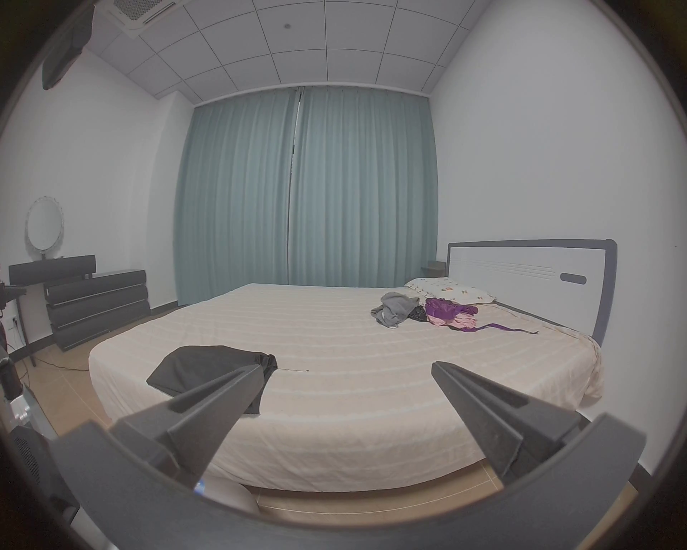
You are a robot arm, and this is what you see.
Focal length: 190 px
1. Please report the distance between the lens and the spot at pixel (301, 159). Give it in centimetres.
approximately 182 cm
2. Where along the depth axis is the spot at pixel (196, 361), counting from the camera (centimetres)?
approximately 40 cm
3. Q: distance between the spot at pixel (419, 138) and the spot at pixel (196, 361) (centimetres)?
approximately 269 cm
4. Find the depth of the spot at pixel (210, 220). Give it in centimetres.
approximately 188 cm
